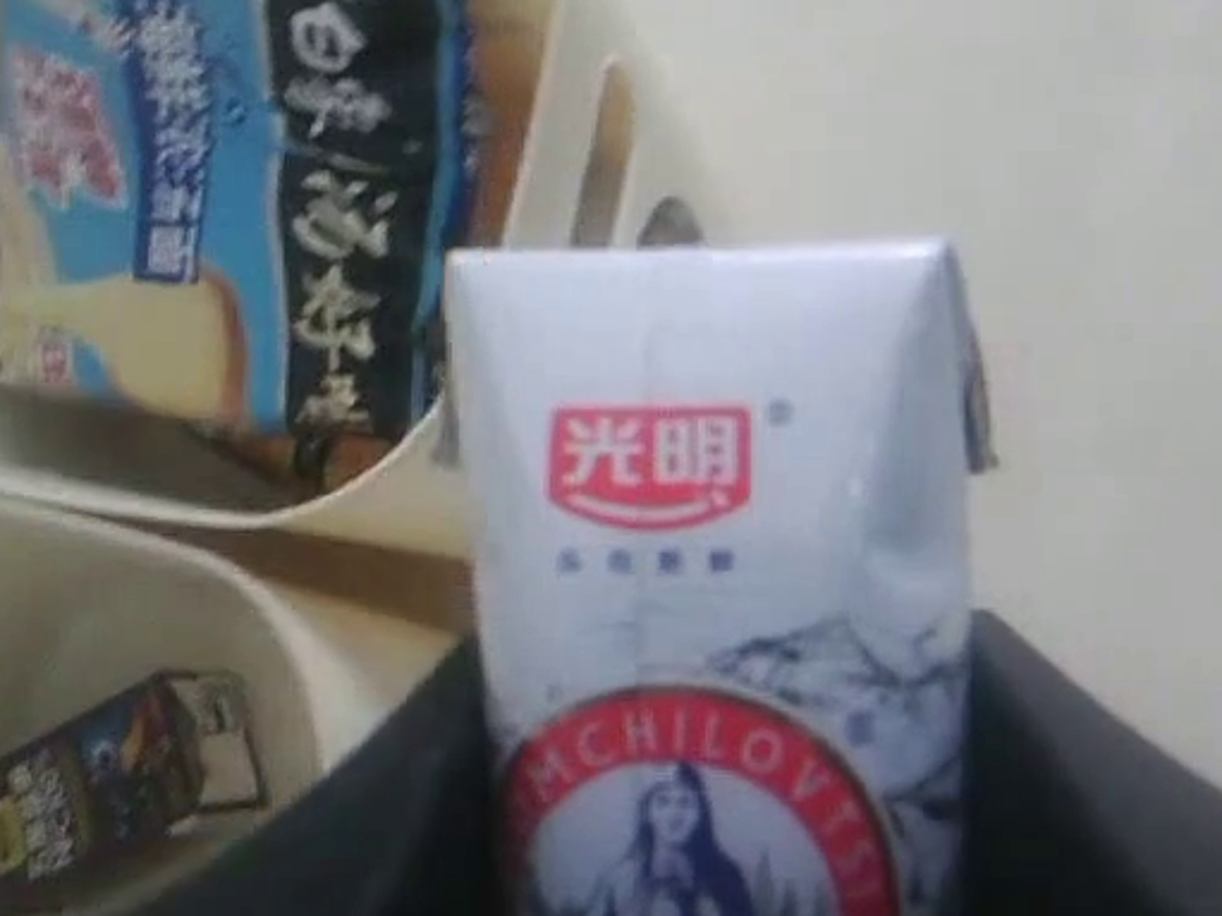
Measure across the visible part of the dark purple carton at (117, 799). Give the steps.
Physical span ≈ 5.2 cm
Endpoints: (75, 716), (146, 854)
Span in pixels = √((146 − 75)² + (854 − 716)²) = 155 px
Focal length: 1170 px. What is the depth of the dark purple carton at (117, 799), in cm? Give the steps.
Depth = focal length × physical span ÷ span in pixels = 1170 × 5.2 ÷ 155 = 39.3 cm
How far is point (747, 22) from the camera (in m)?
0.41
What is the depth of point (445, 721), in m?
0.10
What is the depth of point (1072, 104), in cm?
35.9
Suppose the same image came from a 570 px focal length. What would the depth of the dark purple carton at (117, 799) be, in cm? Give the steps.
Depth = focal length × physical span ÷ span in pixels = 570 × 5.2 ÷ 155 = 19.1 cm
